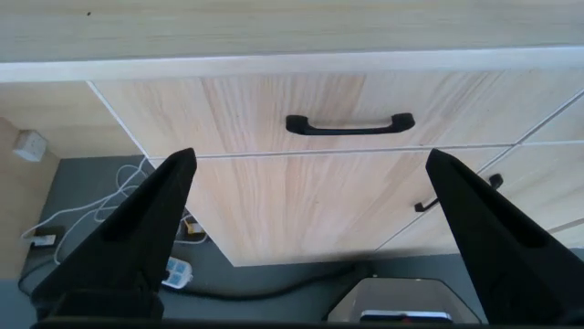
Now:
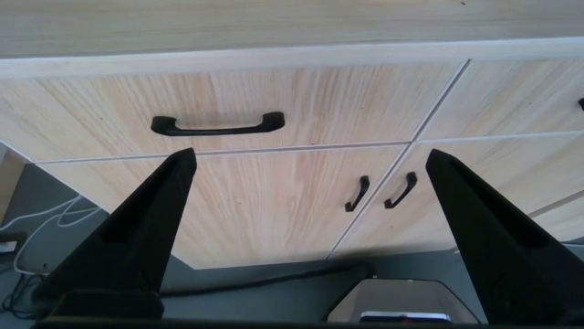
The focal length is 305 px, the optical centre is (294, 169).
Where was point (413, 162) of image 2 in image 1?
[504, 164]
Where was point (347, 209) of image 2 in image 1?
[417, 210]
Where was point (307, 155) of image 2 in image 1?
[409, 156]
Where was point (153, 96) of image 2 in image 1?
[300, 95]
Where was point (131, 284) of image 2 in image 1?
on the gripper
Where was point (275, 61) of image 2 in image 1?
[435, 63]
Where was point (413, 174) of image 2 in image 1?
[499, 175]
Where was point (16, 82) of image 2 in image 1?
[180, 80]
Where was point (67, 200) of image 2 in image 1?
[106, 195]
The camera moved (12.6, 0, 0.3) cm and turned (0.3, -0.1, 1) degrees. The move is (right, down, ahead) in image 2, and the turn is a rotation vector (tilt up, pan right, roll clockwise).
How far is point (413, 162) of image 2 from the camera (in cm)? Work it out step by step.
Match in image 1: (504, 164)
Lens distortion: small
Without the rotation = (504, 164) rotated by (-0.3, 0.1, -1) degrees = (505, 162)
Shift in x = 505 - 413 = 92 px
Pixels from centre = 505 - 294 = 211 px
Depth = (focal length · move right - pixels from centre · move ahead) / shift = (305 · 12.6 - 211 · 0.3) / 92 = (3843 - 63.3) / 92 = 3779.7 / 92 = 41.1 cm
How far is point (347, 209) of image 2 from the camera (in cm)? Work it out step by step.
Match in image 1: (417, 210)
Lens distortion: small
Without the rotation = (417, 210) rotated by (-0.3, 0.1, -1) degrees = (418, 209)
Shift in x = 418 - 347 = 71 px
Pixels from centre = 418 - 294 = 124 px
Depth = (focal length · move right - pixels from centre · move ahead) / shift = (305 · 12.6 - 124 · 0.3) / 71 = (3843 - 37.2) / 71 = 3805.8 / 71 = 53.6 cm
